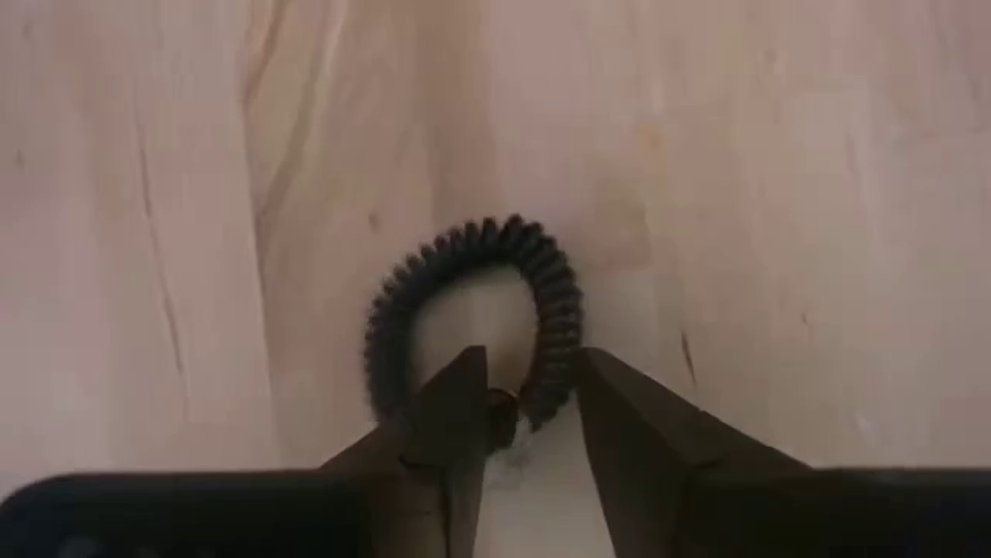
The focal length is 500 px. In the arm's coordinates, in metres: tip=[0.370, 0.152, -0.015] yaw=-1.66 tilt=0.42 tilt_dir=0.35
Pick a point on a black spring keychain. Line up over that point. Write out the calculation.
Black spring keychain: pixel (476, 247)
Going straight down, the gripper lands at: (539, 367)
Gap right in the image ≈ -0.012 m
Gap up in the image ≈ 0.025 m
Image right, in the arm's axes = (cos(yaw), sin(yaw)) = (cos(-1.66), sin(-1.66)) = (-0.089, -0.996)
Image up, in the arm's axes = (-sin(yaw), cos(yaw)) = (0.996, -0.089)
Move = gap right · image right + gap up · image up = -0.012 · (-0.089, -0.996) + 0.025 · (0.996, -0.089) = (0.026, 0.010) m
New position = tip + move = (0.370, 0.152) + (0.026, 0.010) = (0.396, 0.162) m
Length of the move = √(0.026² + 0.010²) = 0.028 m
Lined up to begin with (within 0.02 m)? 0.028 ≥ 0.02, so no
